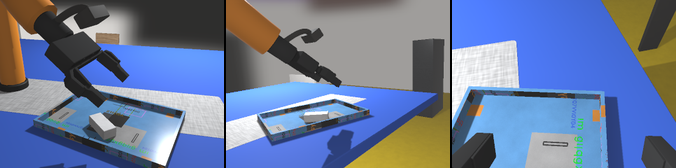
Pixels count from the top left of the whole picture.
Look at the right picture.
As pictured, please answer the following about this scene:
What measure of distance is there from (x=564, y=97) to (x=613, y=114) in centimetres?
7.9

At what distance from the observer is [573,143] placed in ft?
0.760

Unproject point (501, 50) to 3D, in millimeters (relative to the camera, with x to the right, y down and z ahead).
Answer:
(-123, -66, 356)

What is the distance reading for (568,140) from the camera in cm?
23.5

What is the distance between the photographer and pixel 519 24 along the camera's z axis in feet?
1.328

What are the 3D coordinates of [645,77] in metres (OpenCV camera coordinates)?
(0.140, -0.012, 0.296)

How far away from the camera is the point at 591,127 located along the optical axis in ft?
0.799

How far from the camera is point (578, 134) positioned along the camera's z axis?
0.239 m

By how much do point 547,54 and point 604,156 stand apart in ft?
0.709

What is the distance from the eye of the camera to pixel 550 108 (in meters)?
0.267

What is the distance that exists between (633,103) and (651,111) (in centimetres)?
2.9

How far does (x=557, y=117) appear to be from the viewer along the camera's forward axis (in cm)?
25.6

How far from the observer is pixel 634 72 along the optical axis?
303mm
